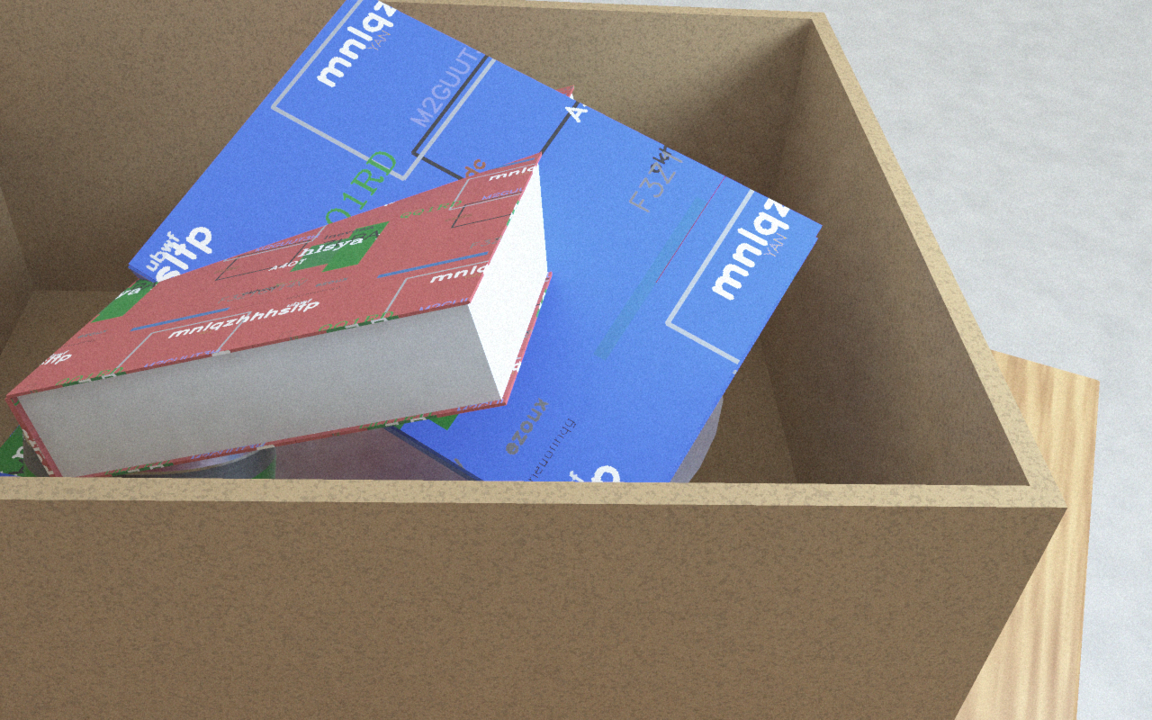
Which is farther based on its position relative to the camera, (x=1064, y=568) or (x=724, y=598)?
(x=1064, y=568)

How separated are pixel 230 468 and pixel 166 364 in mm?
70

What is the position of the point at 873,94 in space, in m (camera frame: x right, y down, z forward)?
(0.596, -0.533, 2.227)

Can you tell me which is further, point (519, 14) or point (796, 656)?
point (519, 14)

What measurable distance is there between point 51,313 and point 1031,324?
1.477m

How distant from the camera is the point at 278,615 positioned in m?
0.304

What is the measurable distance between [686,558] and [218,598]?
0.413ft

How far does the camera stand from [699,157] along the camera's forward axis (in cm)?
55.3

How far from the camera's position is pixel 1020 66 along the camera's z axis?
2364 millimetres

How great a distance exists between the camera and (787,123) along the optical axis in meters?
0.543

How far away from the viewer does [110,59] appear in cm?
50.5

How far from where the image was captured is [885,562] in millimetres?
301

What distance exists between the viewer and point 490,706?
340 millimetres

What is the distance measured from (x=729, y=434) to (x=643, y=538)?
0.257 m

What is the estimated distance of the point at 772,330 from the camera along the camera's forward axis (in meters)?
0.568

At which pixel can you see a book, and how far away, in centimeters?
(613,231), 39.1 centimeters

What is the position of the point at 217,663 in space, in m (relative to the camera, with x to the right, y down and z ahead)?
(-0.103, 0.087, 0.318)

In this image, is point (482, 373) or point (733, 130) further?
point (733, 130)
